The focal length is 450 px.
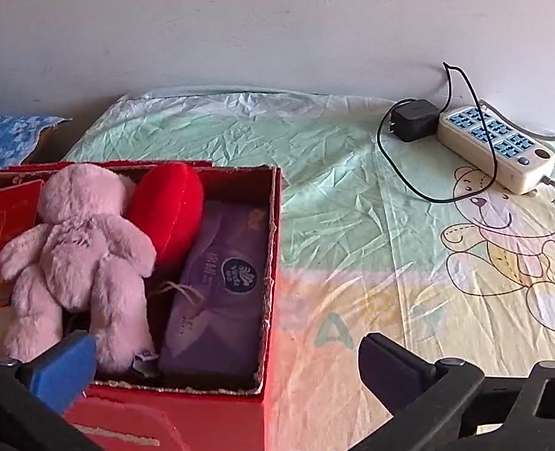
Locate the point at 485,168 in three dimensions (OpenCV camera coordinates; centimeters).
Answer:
(26.7, -7.1, 53.2)

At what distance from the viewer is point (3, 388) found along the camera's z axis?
7.1 cm

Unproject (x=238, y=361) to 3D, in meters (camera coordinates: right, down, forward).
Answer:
(-0.021, 0.076, 0.246)

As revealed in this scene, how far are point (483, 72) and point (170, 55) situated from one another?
0.482m

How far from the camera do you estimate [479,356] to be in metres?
0.350

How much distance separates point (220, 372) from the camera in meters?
0.239

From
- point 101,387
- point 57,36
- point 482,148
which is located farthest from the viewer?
point 57,36

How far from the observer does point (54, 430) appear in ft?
0.203

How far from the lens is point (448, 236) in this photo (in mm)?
458

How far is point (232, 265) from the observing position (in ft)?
0.980

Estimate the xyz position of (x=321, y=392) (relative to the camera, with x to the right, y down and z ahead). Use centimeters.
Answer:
(3.6, 12.8, 33.3)

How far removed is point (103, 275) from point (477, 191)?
0.437 metres

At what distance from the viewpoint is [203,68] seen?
0.675 meters

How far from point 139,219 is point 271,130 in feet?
1.172

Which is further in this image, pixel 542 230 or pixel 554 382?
pixel 542 230

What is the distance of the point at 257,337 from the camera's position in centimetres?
26.0

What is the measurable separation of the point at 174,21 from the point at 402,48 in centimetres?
34.2

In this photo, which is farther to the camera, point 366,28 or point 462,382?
point 366,28

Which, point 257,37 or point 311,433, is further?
point 257,37

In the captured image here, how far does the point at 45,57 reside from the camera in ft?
2.278

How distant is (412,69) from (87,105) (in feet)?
1.833

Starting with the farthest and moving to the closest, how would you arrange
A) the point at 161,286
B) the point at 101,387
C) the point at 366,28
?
the point at 366,28, the point at 161,286, the point at 101,387

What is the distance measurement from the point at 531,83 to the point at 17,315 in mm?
700
